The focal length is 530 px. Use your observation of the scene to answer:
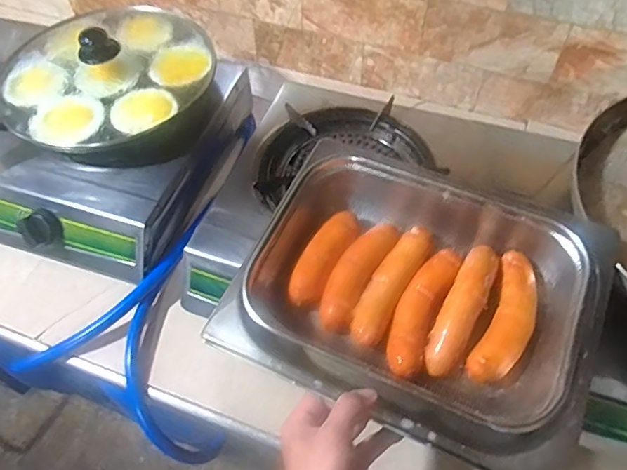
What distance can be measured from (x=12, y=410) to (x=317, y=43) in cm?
132.4

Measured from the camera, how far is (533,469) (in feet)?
1.333

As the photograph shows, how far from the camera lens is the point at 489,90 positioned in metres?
0.839

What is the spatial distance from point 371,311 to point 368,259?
62 millimetres

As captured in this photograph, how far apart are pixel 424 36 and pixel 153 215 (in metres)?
0.486

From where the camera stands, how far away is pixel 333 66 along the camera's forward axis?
917 mm

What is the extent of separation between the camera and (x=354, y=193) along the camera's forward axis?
598 mm

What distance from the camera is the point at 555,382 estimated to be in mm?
438

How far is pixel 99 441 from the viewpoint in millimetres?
1413

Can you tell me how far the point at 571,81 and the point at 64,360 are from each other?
2.646 ft

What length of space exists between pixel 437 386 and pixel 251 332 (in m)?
0.180

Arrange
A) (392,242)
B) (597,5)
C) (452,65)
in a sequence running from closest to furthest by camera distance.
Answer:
(392,242), (597,5), (452,65)

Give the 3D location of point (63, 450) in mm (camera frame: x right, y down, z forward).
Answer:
(-670, 577, 1415)

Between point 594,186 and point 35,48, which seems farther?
point 35,48

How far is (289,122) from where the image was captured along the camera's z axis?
744mm

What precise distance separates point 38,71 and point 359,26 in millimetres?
484

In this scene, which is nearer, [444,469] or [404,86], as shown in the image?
[444,469]

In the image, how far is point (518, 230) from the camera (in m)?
0.556

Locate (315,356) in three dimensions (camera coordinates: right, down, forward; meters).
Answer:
(0.002, 0.120, 0.518)

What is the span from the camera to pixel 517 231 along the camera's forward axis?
0.557 m

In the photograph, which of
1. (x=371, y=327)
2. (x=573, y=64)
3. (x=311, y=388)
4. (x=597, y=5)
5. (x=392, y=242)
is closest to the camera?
(x=311, y=388)

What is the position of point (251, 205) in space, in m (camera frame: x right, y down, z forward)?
(-0.082, -0.038, 0.692)

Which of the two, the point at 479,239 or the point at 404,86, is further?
the point at 404,86
